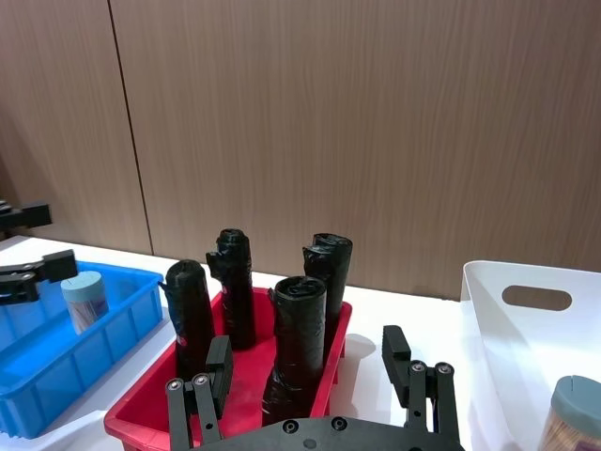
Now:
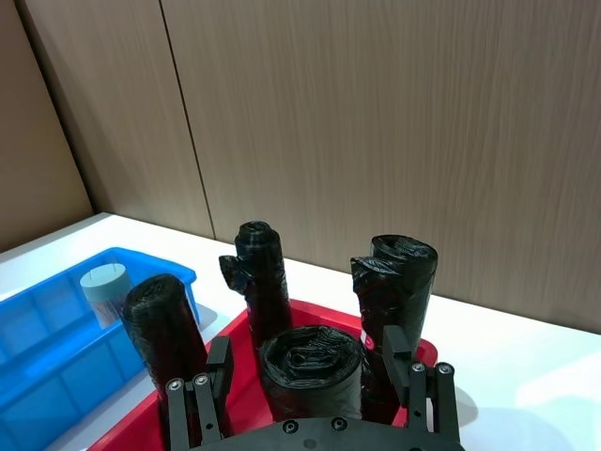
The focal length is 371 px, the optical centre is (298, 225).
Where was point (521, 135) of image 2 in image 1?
[391, 174]
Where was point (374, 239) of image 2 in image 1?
[314, 235]
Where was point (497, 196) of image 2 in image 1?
[379, 213]
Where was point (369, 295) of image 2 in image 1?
[313, 270]
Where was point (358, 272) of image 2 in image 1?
[307, 255]
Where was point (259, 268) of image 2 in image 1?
[236, 260]
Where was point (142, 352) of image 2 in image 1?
[177, 310]
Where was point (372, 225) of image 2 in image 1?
[295, 234]
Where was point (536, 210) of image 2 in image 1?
[402, 221]
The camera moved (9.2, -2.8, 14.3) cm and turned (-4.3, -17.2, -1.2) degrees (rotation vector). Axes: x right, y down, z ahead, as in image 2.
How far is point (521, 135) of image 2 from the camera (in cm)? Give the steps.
In image 1: (391, 174)
Lens distortion: small
With the camera's turn undone = (391, 174) rotated by (4.3, 17.2, 1.2) degrees = (527, 140)
Shift in x = 527 - 521 = 6 px, too small to triangulate
Depth: about 34.5 cm
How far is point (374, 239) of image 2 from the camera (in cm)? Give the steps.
In image 1: (314, 235)
Lens distortion: small
With the camera's turn undone = (314, 235) rotated by (4.3, 17.2, 1.2) degrees = (431, 208)
Shift in x = 431 - 374 = 57 px
Pixels from centre = 431 - 298 = 133 px
Depth = (focal length * move right - pixels from centre * move ahead) / shift = (371 * 9.2 - 133 * 14.3) / 57 = (3413.2 - 1901.9) / 57 = 1511.3 / 57 = 26.5 cm
